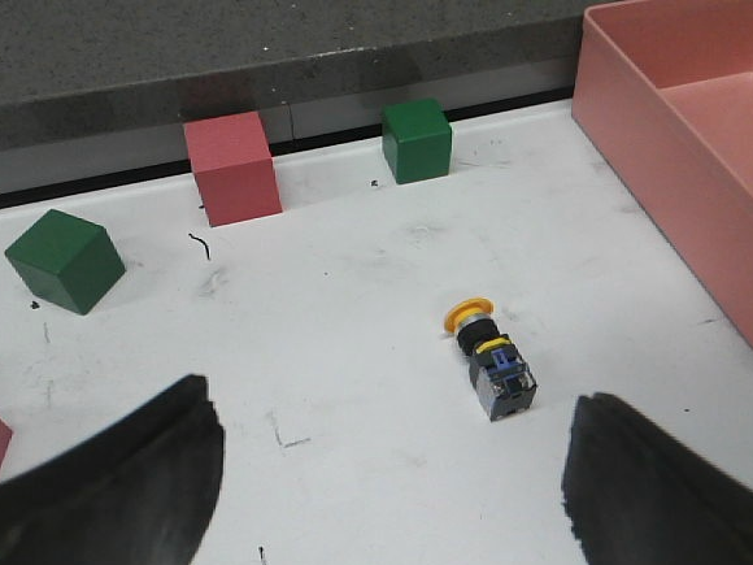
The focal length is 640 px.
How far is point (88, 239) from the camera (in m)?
0.441
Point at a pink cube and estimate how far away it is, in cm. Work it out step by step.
Position in the image: (231, 161)
Opposite edges: (222, 117), (243, 220)
Size in the image = √((243 - 222)² + (220 - 117)²) = 105 px
True size ≈ 8.2 cm
Depth = focal length · true size / size in the image = 640 · 8.2 / 105 = 50.0 cm
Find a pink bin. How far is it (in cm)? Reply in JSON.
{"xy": [699, 94], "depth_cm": 63.3}
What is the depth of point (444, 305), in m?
0.473
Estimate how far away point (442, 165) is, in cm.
54.7
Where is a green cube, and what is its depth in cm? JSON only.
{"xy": [66, 260], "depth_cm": 42.9}
